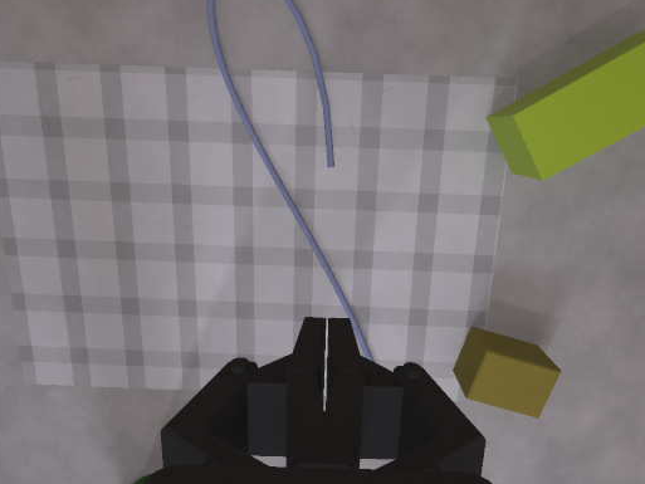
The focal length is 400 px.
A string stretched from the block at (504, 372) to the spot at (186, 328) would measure 28 cm.
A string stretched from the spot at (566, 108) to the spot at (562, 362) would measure 23 cm.
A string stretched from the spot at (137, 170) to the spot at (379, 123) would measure 20 cm.
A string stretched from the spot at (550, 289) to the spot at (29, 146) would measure 46 cm.
